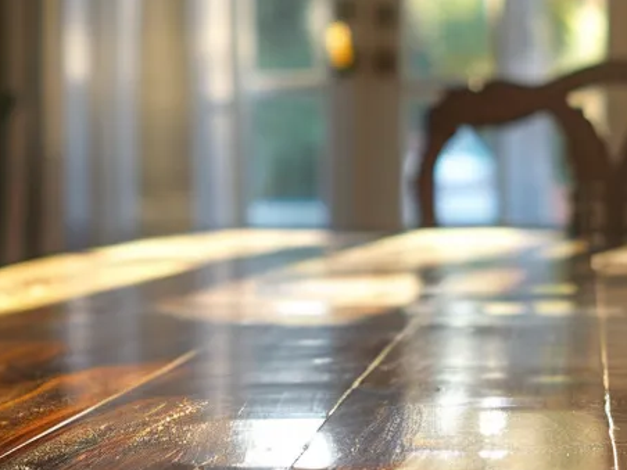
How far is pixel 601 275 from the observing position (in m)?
1.78

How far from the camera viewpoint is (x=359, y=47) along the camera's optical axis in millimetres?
4468

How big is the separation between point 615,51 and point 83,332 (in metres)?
3.14

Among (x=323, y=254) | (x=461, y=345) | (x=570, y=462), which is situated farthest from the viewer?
(x=323, y=254)

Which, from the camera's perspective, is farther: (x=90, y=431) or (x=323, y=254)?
(x=323, y=254)

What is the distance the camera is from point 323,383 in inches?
41.0

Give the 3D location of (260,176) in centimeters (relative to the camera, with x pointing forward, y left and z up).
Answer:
(463, 12, 14)

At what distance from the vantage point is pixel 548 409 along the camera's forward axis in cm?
93

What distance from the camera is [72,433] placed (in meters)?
0.89

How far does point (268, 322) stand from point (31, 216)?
3280 millimetres

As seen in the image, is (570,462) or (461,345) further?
(461,345)

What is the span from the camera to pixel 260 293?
163cm

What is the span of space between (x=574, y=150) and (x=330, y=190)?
2035 mm

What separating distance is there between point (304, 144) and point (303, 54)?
8.4 inches

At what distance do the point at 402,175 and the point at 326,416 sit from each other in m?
3.58

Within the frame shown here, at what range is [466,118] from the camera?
2.59 metres

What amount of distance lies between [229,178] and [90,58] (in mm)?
422

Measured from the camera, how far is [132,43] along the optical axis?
4.60m

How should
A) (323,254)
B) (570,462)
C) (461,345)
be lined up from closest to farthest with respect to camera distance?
(570,462) → (461,345) → (323,254)

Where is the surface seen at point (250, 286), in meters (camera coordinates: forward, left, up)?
(1.70, 0.05, -0.05)

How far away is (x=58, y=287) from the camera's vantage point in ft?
5.62

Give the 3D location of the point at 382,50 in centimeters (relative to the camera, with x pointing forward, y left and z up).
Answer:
(446, -16, 43)
